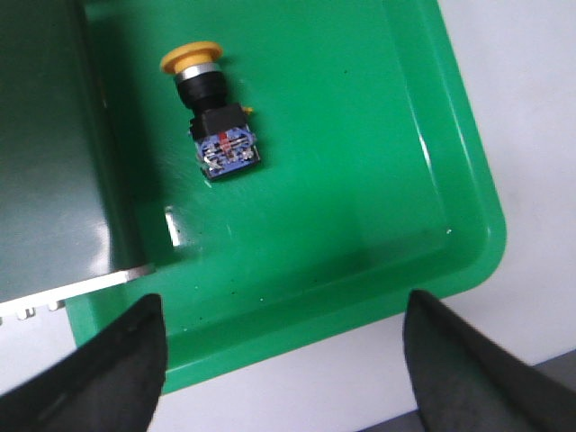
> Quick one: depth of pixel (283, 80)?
0.305 metres
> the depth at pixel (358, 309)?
0.264 metres
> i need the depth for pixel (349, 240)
0.299 metres
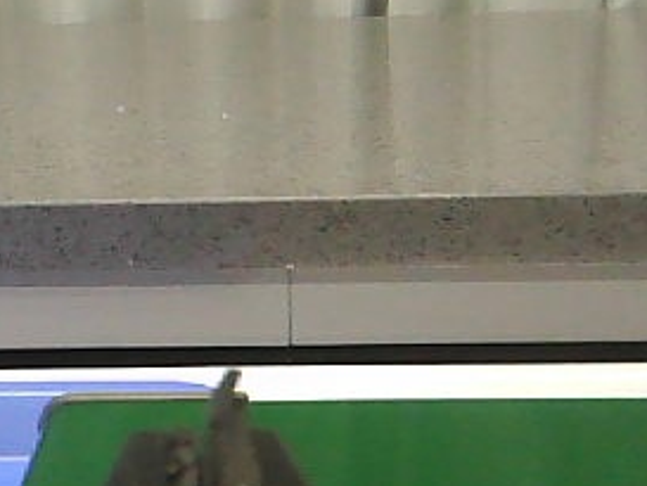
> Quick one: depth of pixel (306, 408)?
0.441 metres
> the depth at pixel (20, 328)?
0.631 metres
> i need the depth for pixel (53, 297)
0.624 metres
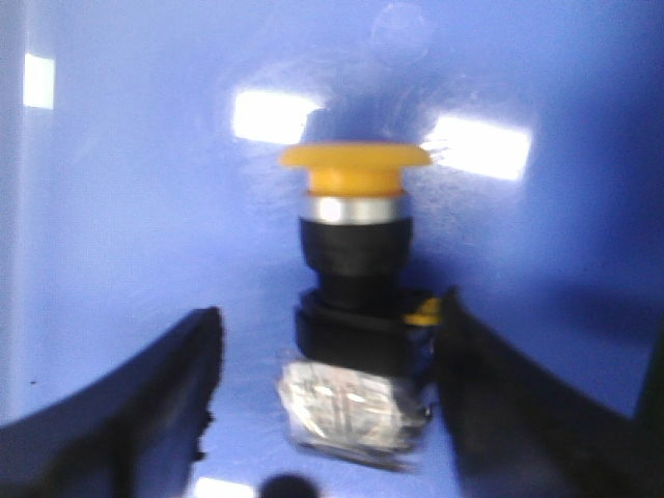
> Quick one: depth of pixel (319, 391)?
0.124 metres
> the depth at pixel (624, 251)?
0.137 metres
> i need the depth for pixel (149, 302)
0.165 metres
